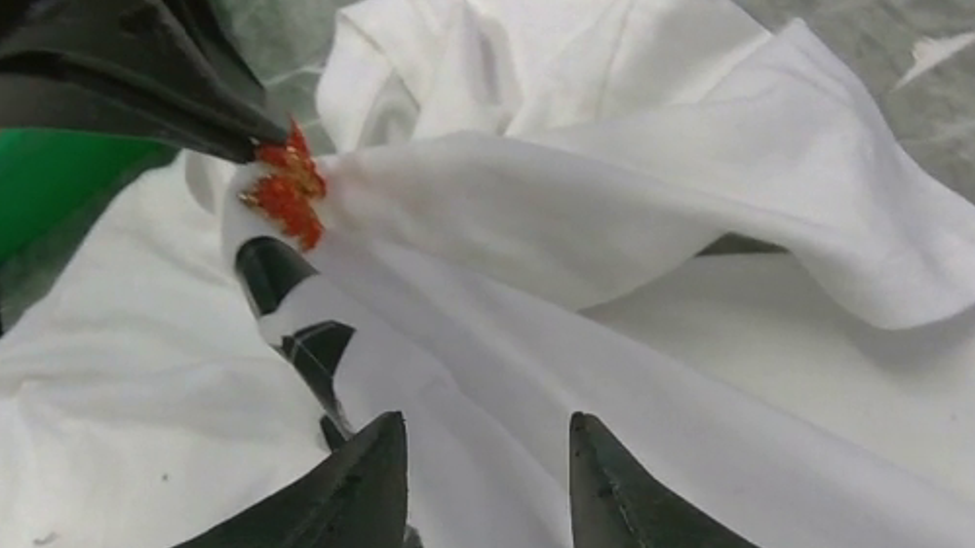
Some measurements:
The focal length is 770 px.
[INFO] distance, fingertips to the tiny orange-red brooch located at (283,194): 11.3 centimetres
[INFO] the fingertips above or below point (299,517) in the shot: above
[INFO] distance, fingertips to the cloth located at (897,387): 14.0 centimetres
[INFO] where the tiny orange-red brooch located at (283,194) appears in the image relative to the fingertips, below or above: above
